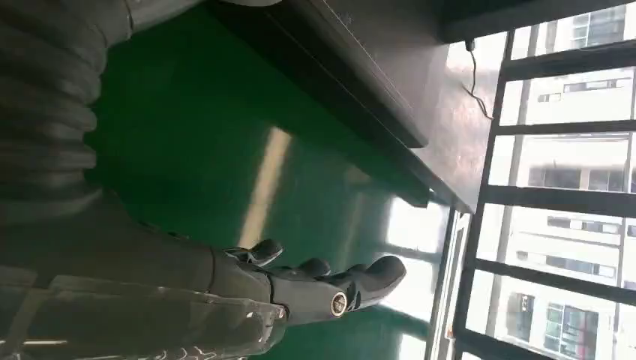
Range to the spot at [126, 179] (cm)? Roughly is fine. 24 centimeters
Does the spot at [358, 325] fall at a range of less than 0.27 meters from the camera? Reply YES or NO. NO
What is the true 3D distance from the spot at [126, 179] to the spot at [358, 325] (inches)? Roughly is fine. 16 inches
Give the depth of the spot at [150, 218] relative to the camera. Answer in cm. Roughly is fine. 26 centimeters
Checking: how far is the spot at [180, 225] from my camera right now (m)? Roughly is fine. 0.28 meters
